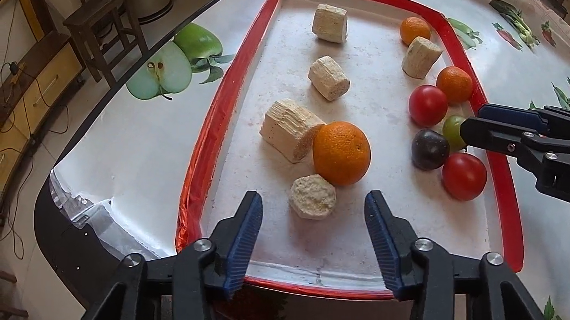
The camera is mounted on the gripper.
Which way should I push the big orange at (342, 152) to get it closer to the green fruit at (452, 130): right or left, from the camera's view? Return JSON. -> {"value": "right"}
Suppose something hits the green fruit at (452, 130) on the side opposite the cob stub. Does the green fruit at (452, 130) move left or right in the image? Return JSON. -> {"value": "left"}
